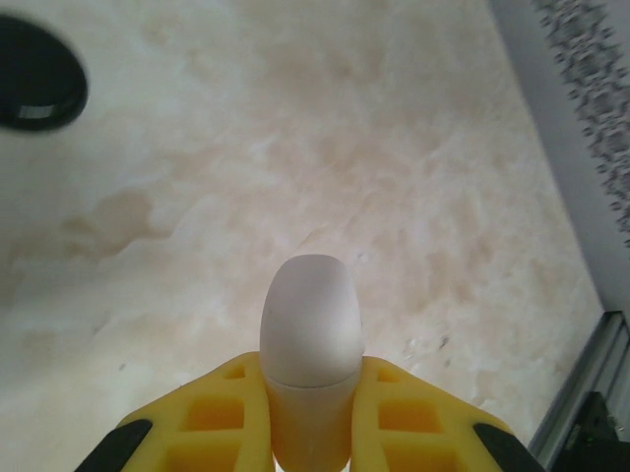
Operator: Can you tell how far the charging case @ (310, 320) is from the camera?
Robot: ~7.2 cm
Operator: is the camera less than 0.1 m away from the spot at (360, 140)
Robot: nope
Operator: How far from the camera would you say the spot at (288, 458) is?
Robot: ~7.8 cm
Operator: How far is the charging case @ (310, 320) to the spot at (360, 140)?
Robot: ~25.0 cm
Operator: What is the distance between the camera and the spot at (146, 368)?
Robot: ~16.9 cm
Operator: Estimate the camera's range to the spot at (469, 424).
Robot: ~6.0 cm
